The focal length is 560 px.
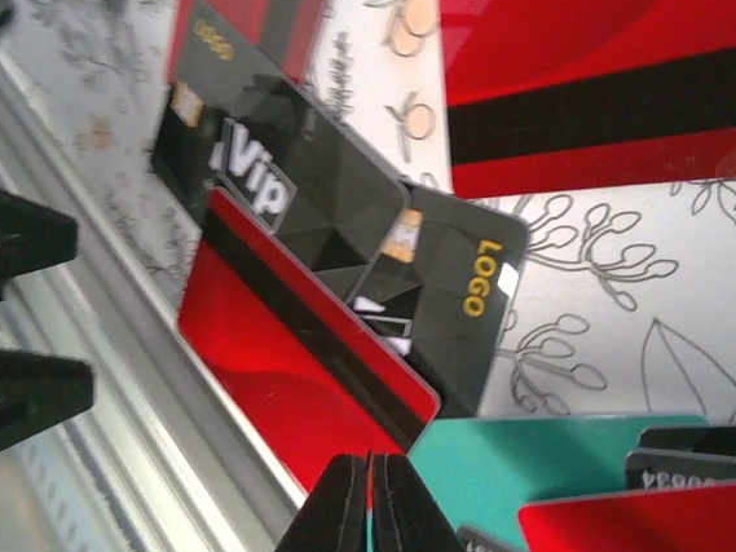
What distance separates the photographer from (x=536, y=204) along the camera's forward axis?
0.320ft

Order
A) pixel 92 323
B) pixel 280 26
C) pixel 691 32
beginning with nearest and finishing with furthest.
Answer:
1. pixel 691 32
2. pixel 280 26
3. pixel 92 323

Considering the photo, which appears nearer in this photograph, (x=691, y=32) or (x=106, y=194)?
(x=691, y=32)

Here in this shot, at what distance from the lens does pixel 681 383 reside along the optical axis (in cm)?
8.7

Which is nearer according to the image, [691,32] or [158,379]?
[691,32]

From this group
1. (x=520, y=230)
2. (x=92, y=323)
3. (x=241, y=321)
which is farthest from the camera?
(x=92, y=323)

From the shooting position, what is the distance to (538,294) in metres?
0.099

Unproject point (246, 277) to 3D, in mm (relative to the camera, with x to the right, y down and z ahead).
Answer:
(-33, 0, 150)

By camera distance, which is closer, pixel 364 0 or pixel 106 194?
pixel 364 0

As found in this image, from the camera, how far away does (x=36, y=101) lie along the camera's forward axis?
0.217m

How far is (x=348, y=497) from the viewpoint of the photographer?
0.247ft

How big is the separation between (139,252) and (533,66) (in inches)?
5.63

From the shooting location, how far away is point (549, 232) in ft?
0.317

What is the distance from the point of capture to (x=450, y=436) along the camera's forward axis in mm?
116

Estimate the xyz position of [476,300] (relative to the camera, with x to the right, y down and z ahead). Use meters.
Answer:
(0.021, 0.005, 0.107)

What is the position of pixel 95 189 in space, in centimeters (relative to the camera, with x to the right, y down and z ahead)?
(-9.8, -3.1, 19.9)

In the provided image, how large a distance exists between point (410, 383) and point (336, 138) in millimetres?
56

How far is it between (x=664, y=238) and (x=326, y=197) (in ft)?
0.229

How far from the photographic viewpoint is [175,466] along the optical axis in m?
0.190

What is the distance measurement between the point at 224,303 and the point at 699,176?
4.71 inches

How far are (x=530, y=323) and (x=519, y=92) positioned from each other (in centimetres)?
4.1

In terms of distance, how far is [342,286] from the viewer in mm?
128

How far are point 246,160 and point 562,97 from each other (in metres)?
0.081
